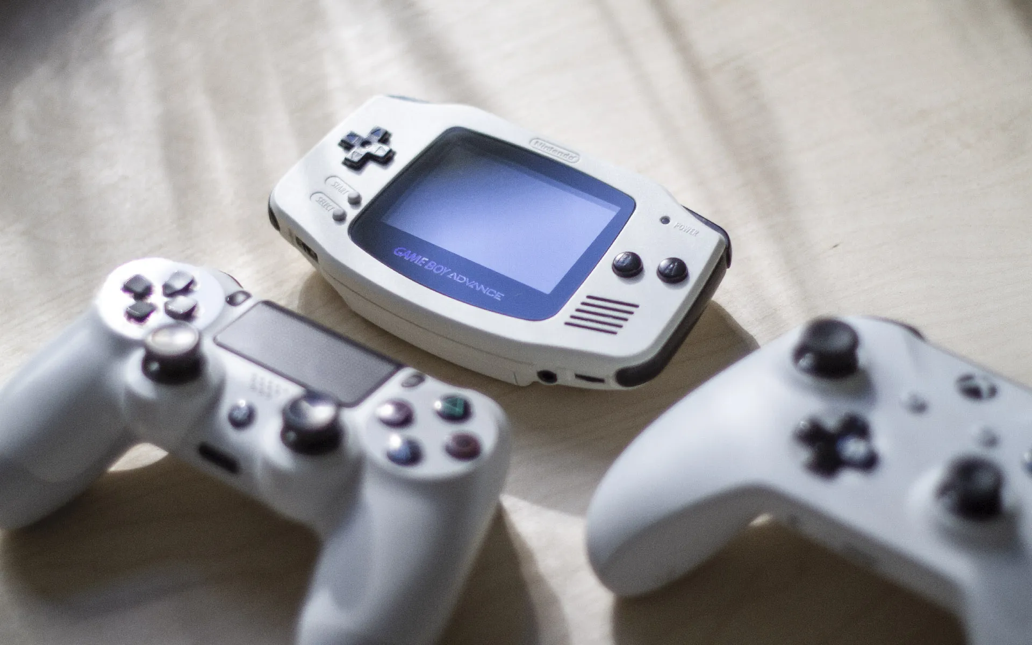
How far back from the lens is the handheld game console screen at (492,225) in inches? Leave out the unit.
19.4
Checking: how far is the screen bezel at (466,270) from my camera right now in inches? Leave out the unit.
19.0
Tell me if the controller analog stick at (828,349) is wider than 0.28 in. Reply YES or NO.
YES
